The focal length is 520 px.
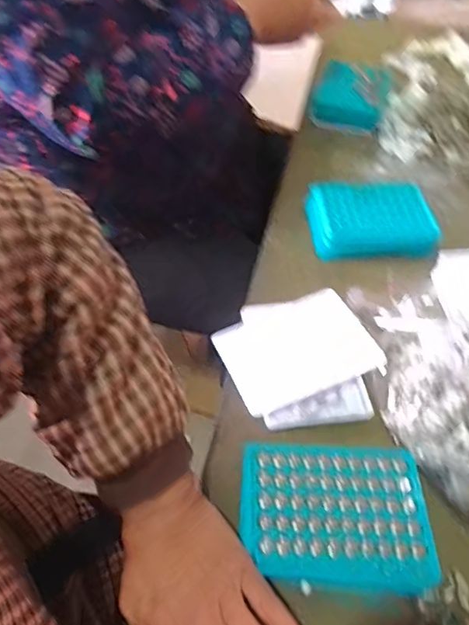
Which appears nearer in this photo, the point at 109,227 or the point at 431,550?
the point at 431,550

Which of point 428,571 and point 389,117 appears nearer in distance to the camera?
point 428,571

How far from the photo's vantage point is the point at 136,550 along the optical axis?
1.166 feet

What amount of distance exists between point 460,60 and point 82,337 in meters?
0.90

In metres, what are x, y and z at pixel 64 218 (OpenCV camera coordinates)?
(-0.097, -0.053, 0.293)

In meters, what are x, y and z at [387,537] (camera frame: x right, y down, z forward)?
(0.107, 0.159, 0.368)

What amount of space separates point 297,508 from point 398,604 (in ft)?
0.30

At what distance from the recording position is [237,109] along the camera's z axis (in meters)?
0.87

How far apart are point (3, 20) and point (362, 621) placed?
0.59 meters

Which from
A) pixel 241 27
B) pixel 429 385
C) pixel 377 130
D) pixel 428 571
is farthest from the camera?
pixel 377 130

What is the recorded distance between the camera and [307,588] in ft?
1.22

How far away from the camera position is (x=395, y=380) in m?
0.46

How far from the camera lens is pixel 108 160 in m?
0.70

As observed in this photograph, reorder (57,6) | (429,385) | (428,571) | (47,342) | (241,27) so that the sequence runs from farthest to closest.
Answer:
(241,27) > (57,6) > (429,385) > (428,571) > (47,342)

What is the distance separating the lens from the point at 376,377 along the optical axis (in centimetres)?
47.2

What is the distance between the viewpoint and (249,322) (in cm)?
50.7

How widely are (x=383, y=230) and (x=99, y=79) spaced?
0.34 meters

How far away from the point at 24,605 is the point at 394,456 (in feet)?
0.91

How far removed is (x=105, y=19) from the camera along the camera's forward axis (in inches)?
20.57

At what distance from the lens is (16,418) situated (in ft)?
4.02

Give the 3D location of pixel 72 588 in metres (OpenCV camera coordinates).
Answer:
(-0.139, 0.236, 0.434)

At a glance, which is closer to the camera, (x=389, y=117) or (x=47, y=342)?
(x=47, y=342)

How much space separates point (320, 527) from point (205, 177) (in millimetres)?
531
